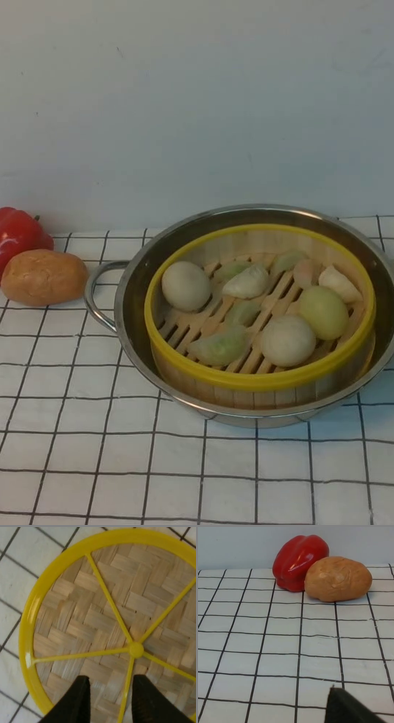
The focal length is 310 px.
Q: What is the depth value of the point at (292, 692) (centimetres)? Roughly is fine. Leave out the unit.
A: 33
Q: the point at (368, 629) further than 20 cm from cam
Reply YES or NO.
A: YES
Q: Tell me how far into the scene the point at (304, 721) sits, measured from the camera. (in centimetres) Roughly is fine. Leave out the unit.
A: 30
Q: What is the direct line distance between the point at (368, 629) and the point at (201, 641) (centimetres)? Roughly is fine. Leave out the unit.
A: 22
Q: What depth would a depth sensor at the camera report for the point at (201, 641) (centimetres)? Roughly is fine. Leave out the unit.
A: 39
Q: In terms of depth, which comes first from the camera: the point at (263, 677) or the point at (348, 572)?
A: point at (263, 677)
Q: How far apart are the point at (304, 721) and the point at (348, 572) in real space, point to point (centimetres)? Roughly is fine. Leave out the unit.
A: 22
Q: Next, the distance between the point at (292, 692) and the point at (263, 677). (in centimetres) Roughly is fine. Leave out the unit.
A: 4
